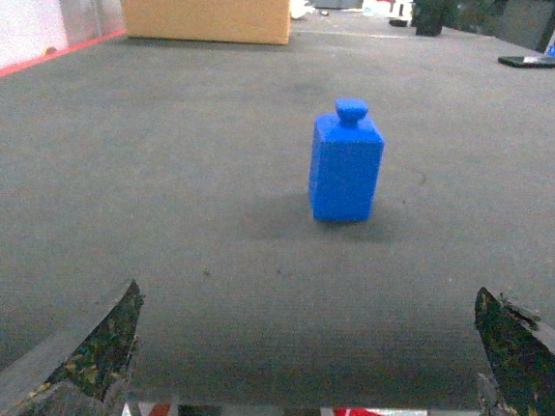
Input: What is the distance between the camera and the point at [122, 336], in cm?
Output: 9 cm.
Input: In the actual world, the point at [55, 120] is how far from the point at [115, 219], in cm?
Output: 28 cm.
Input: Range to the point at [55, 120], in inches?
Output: 20 in.
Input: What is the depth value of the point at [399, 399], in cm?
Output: 21 cm.
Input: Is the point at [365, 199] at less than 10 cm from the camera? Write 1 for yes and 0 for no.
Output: 0
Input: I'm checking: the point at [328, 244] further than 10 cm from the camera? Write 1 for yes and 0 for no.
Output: 1
